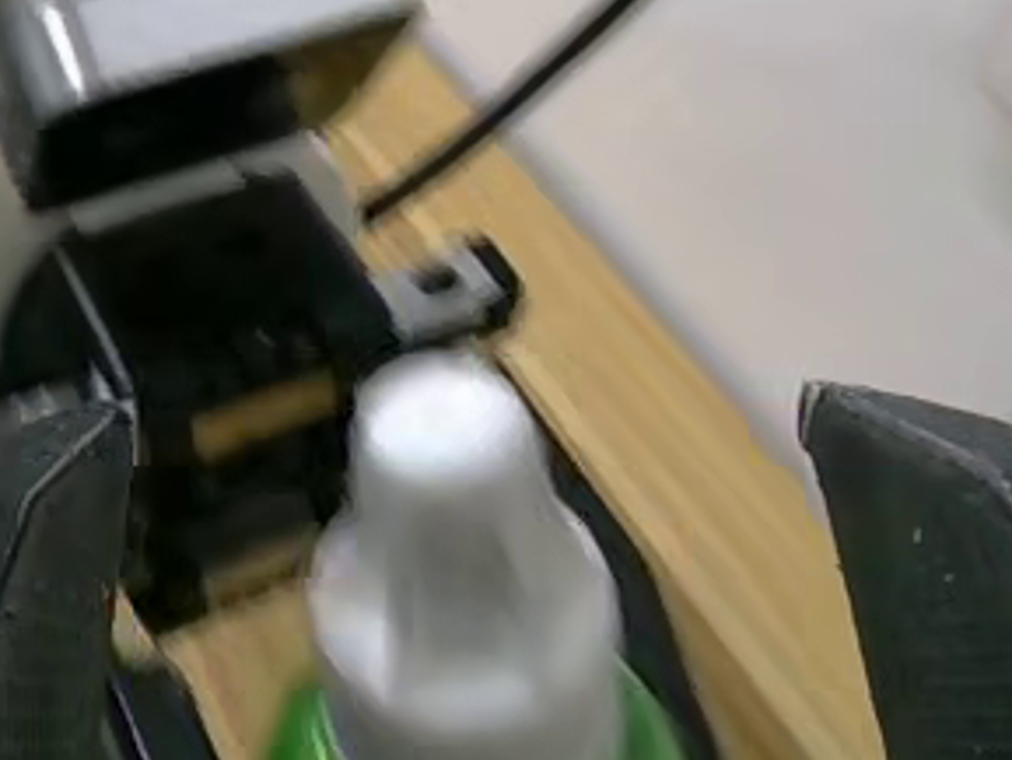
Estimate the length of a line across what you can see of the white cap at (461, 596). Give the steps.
True size ≈ 2.5 cm
Edges: (312, 618), (607, 576)
Size in pixels = sqrt((607 - 312)^2 + (618 - 576)^2) = 298 px
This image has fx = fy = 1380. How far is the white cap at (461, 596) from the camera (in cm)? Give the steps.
Depth = focal length * true size / size in pixels = 1380 * 2.5 / 298 = 11.6 cm
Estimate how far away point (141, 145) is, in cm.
15.6
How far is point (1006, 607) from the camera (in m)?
0.075
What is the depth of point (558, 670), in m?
0.113
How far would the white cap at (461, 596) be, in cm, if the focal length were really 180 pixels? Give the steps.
Depth = focal length * true size / size in pixels = 180 * 2.5 / 298 = 1.5 cm
